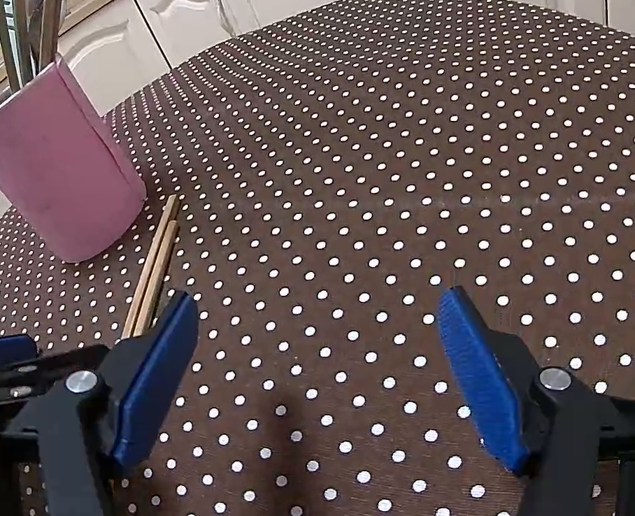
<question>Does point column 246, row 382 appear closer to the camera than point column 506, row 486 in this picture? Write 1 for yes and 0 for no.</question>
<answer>0</answer>
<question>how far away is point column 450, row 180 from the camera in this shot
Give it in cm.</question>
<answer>18.4</answer>
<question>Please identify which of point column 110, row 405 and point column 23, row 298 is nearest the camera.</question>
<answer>point column 110, row 405</answer>
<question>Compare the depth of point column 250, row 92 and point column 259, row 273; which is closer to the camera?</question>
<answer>point column 259, row 273</answer>
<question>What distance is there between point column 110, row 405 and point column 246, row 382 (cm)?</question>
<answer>8.4</answer>
